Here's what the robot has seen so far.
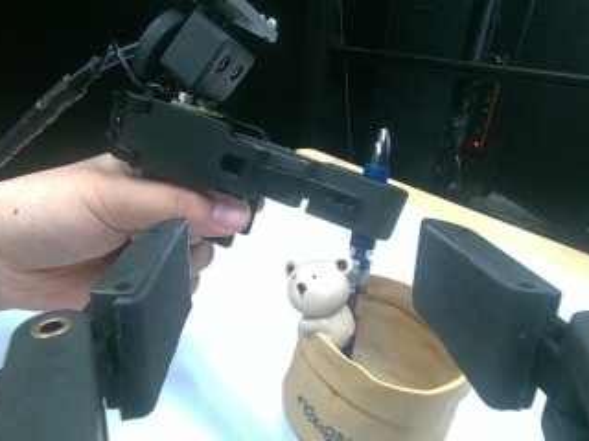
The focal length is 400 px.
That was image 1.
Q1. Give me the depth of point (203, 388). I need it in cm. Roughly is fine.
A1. 23 cm.

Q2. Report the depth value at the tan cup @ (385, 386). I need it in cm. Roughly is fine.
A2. 15 cm.

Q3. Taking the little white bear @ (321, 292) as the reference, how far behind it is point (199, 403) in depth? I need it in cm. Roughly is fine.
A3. 6 cm.

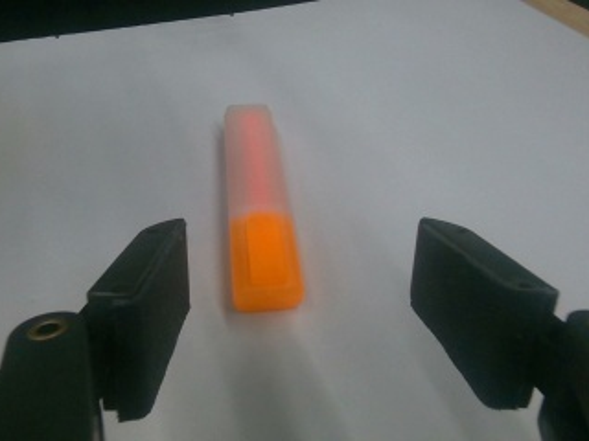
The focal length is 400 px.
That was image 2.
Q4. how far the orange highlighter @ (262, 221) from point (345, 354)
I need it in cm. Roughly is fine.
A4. 6 cm.

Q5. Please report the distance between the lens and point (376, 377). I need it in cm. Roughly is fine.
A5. 14 cm.

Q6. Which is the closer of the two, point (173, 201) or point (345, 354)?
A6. Point (345, 354).

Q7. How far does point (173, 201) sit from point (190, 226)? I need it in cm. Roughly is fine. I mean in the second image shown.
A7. 2 cm.

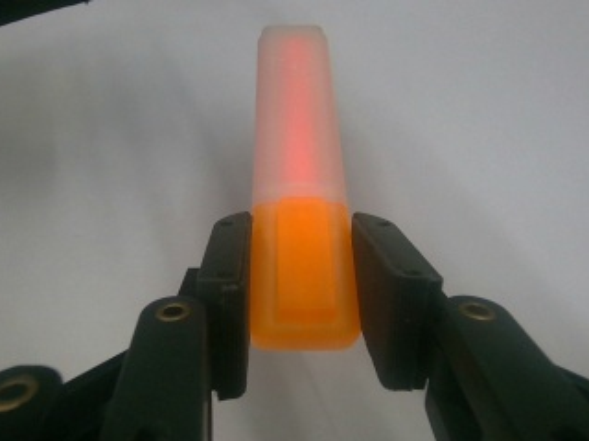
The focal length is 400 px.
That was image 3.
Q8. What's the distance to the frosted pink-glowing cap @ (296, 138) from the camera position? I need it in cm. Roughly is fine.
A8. 10 cm.

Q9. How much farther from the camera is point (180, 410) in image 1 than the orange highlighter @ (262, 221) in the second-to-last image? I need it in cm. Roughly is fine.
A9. 6 cm.

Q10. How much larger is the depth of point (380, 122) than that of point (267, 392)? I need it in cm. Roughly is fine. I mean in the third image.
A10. 7 cm.

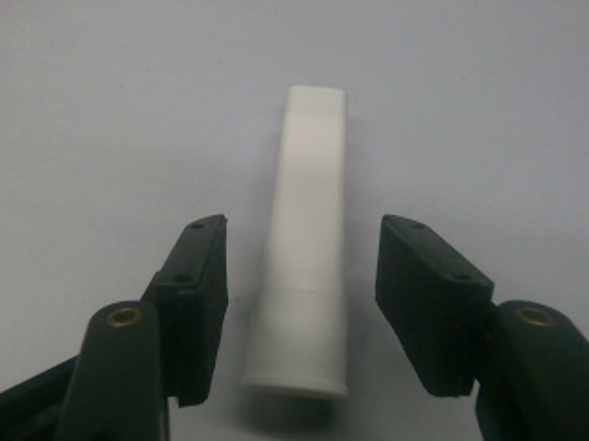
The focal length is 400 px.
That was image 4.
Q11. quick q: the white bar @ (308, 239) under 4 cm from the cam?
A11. No.

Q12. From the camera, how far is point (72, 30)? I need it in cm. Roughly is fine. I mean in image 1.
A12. 84 cm.

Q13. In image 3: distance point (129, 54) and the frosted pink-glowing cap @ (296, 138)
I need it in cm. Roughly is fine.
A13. 20 cm.

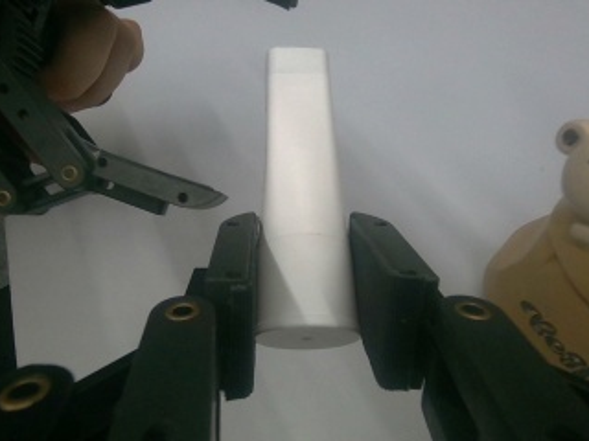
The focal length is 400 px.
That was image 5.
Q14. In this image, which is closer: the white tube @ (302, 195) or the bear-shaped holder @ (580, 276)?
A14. The white tube.

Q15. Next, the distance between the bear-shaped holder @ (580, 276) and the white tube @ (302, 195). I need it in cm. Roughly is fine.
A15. 9 cm.

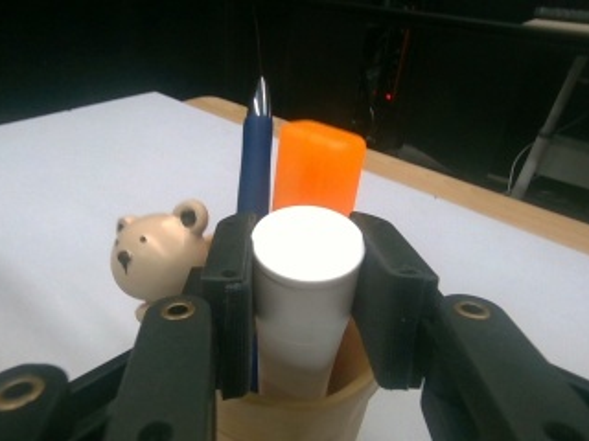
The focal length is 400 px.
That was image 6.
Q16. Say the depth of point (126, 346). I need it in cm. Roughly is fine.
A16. 19 cm.

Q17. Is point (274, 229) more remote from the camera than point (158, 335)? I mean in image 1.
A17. Yes.

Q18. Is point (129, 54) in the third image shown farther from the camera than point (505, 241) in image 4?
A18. Yes.

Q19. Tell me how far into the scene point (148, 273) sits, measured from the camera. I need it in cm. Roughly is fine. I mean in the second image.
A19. 7 cm.

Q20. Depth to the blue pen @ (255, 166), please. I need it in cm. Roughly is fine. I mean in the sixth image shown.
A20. 14 cm.

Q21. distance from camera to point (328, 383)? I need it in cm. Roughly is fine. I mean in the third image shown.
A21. 14 cm.

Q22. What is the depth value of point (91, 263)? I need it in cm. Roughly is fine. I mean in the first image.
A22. 19 cm.

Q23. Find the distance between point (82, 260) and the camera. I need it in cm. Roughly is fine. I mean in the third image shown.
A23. 17 cm.

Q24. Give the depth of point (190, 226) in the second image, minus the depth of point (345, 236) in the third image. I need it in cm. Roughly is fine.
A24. 9 cm.

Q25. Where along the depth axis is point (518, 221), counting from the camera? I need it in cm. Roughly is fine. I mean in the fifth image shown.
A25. 21 cm.

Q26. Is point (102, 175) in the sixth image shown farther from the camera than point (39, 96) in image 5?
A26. Yes.

